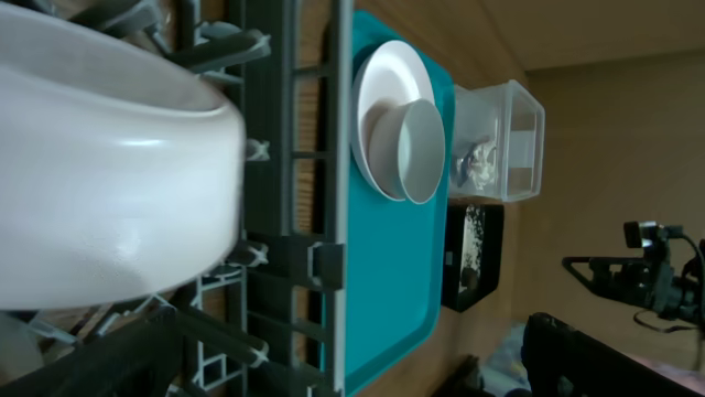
Input: From the plate at x=392, y=81 to the teal tray at x=394, y=229: what is the 3D move in camera-relative left/right, up/down and forward/back?
A. 0.8 centimeters to the right, 18.3 centimeters down and 4.9 centimeters forward
B. 0.8 centimeters to the right, 18.3 centimeters up and 4.9 centimeters forward
Output: A
Input: In this photo, would you say the teal tray at x=394, y=229 is down or up from the bowl at x=420, y=136?
A. up
B. down
Output: B
Input: Horizontally speaking, would a leftward step take the gripper away from the bowl at x=420, y=136?
A. Yes
B. No
Output: A
